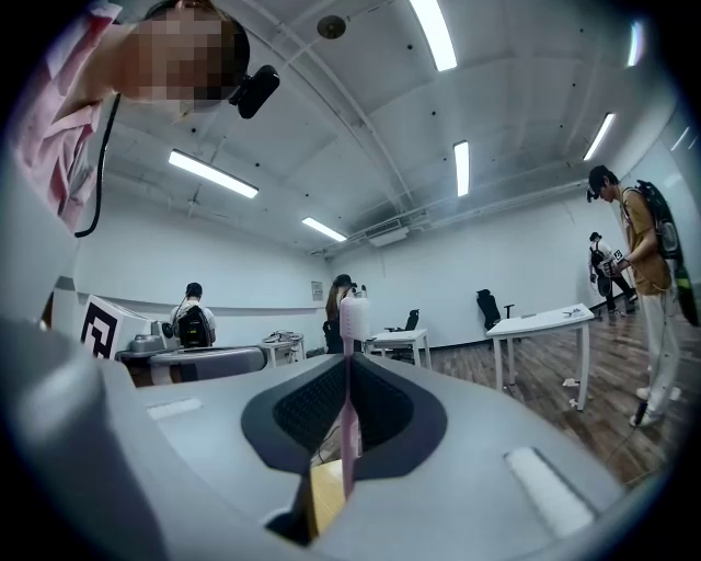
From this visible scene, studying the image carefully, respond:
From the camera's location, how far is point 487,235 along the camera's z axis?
2.98 m

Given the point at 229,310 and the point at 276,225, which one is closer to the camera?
the point at 229,310

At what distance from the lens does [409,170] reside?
2.77 metres

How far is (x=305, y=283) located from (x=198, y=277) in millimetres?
2483

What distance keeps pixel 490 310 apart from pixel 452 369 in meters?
1.49

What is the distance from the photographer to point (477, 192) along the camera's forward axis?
3018mm

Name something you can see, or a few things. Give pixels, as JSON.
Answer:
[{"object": "toothbrush", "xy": [348, 395]}]

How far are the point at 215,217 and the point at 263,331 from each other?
8.087 feet

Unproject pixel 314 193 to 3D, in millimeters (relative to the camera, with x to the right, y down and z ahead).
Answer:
(-681, -1560, 2886)

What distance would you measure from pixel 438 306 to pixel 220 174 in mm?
4463

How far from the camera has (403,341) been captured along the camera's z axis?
6.229 feet

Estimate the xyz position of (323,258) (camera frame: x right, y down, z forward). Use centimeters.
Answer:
(-86.6, -57.9, 514.1)

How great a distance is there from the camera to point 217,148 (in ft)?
4.21

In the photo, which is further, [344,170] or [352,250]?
[352,250]

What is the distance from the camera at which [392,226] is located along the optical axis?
3632 mm

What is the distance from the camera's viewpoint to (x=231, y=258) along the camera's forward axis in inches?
112.16

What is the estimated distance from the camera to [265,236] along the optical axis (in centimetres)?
352.8

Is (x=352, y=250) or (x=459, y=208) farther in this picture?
(x=352, y=250)
